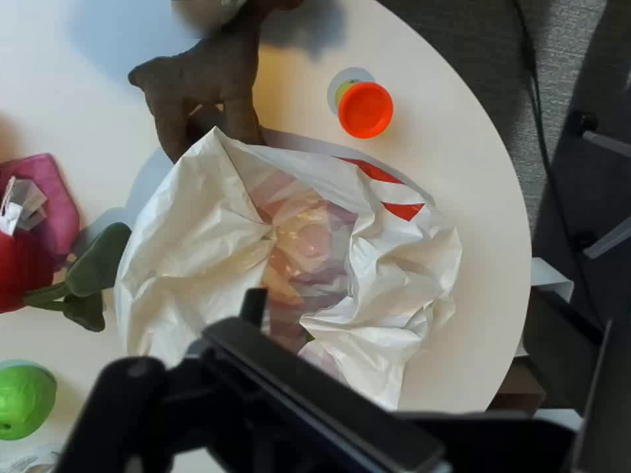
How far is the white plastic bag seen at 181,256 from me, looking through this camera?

44.3 cm.

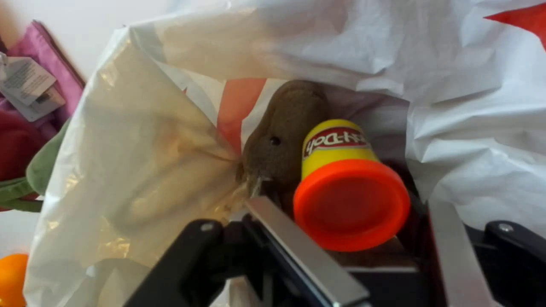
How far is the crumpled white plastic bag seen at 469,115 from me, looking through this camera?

14.8 cm.

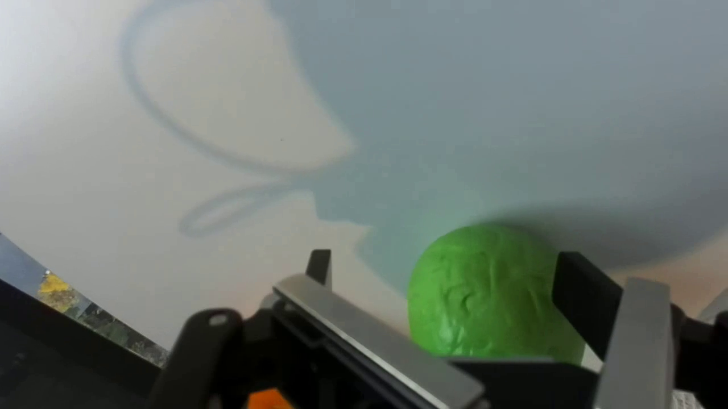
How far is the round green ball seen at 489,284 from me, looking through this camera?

15.8 cm.

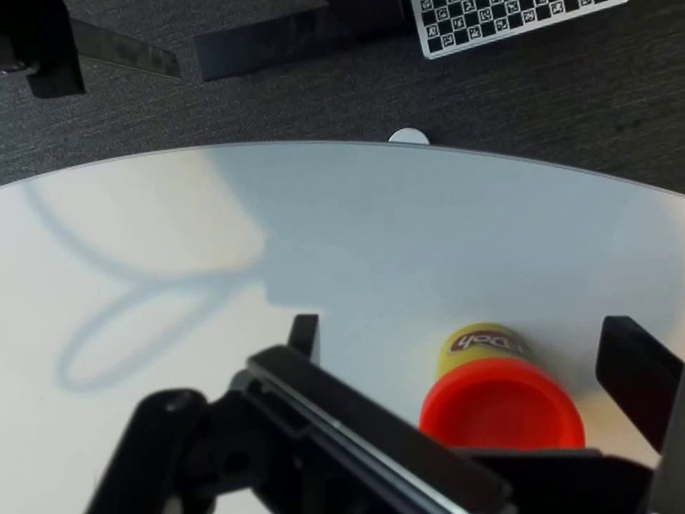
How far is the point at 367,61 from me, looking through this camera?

96.6 cm.

